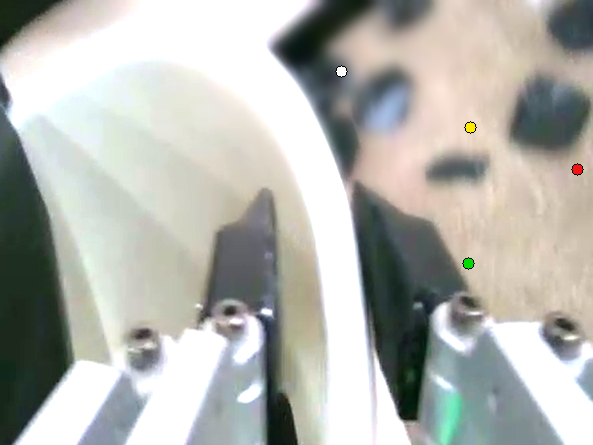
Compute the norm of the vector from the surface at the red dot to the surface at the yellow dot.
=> 8.9 cm
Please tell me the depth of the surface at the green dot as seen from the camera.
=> 36.9 cm
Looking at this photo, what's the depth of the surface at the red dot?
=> 36.5 cm
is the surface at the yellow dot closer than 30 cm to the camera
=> No
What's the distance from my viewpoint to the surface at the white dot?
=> 49.8 cm
